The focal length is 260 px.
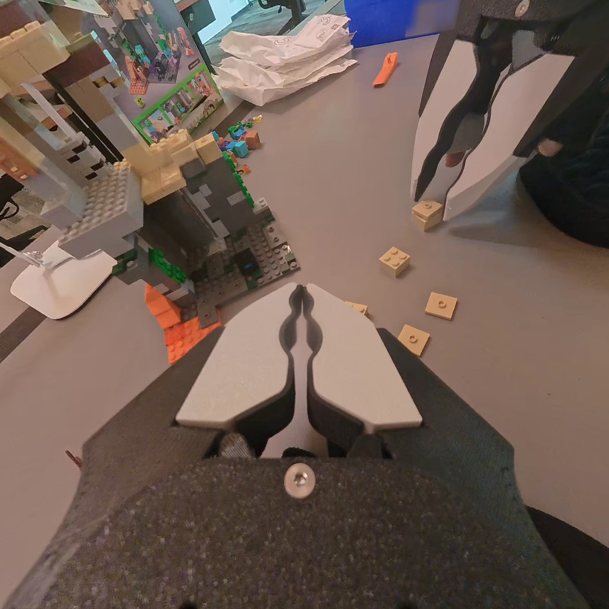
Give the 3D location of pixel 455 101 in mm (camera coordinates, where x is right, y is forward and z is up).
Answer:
(97, 164, 131)

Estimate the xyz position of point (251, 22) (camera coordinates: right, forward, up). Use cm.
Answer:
(-81.5, 392.0, 433.3)

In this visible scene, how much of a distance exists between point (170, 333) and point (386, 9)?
1.869 feet

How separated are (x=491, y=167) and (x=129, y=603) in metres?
0.220

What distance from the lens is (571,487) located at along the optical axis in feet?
0.375

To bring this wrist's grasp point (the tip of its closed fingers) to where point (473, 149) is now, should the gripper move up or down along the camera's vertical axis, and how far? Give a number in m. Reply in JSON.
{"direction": "up", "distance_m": 0.088}

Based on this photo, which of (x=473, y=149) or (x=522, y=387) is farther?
(x=473, y=149)

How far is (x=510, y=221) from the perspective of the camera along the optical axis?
19.2 centimetres

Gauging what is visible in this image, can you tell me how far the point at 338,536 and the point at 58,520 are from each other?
0.760ft

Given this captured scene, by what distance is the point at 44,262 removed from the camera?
33.1 cm

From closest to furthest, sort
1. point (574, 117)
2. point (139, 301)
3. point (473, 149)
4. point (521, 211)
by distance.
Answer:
point (574, 117)
point (473, 149)
point (521, 211)
point (139, 301)

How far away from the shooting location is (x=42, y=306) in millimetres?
292

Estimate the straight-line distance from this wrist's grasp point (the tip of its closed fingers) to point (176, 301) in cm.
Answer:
13.7

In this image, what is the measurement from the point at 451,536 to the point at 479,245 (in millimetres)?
198

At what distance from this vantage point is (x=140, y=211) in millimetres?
171

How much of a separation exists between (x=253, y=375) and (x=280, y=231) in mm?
194

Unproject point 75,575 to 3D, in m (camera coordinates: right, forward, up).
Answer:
(-0.034, 0.038, -0.040)

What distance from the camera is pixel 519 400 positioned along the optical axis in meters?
0.135

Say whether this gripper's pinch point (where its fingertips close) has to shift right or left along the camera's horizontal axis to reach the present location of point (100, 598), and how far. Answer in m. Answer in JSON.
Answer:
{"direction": "left", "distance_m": 0.027}

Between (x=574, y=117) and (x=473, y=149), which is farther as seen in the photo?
(x=473, y=149)

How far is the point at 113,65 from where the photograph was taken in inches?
6.11

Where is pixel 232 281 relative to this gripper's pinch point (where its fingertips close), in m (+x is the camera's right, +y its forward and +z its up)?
(-0.063, 0.086, 0.011)

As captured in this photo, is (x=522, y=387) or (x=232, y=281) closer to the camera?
(x=522, y=387)

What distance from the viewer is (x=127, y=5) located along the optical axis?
34.9 cm

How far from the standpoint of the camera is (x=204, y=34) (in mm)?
4084

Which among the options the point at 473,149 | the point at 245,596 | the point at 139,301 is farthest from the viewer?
the point at 139,301

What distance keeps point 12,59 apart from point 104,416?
0.727 feet
